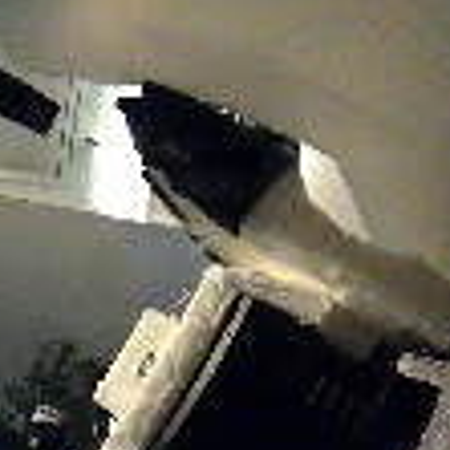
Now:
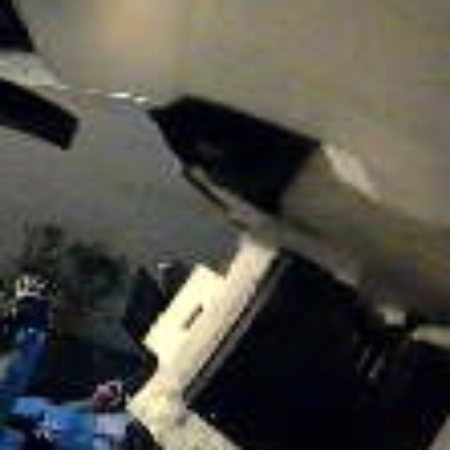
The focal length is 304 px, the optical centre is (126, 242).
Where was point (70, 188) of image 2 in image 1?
[85, 305]
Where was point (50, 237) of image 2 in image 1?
[62, 354]
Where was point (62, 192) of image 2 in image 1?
[77, 309]
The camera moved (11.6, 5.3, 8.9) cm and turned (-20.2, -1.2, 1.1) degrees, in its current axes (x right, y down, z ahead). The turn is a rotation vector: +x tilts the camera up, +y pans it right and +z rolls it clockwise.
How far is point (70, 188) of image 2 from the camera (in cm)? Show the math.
In image 1: (85, 305)
Lens distortion: small
With the camera's turn undone = (85, 305) rotated by (20.2, 1.2, -1.1) degrees = (92, 197)
Disparity in x = 92 - 70 = 22 px
Pixels from centre = 92 - 126 = -34 px
Depth = (focal length · move right - pixels from centre · move ahead) / disparity = (304 · 11.6 - (-34) · 8.9) / 22 = (3526.4 - (-302.6)) / 22 = 3829 / 22 = 174.0 cm
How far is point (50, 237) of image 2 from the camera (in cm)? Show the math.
In image 1: (62, 354)
Lens distortion: too large to triangulate
Depth by eye ≈ 193.0 cm
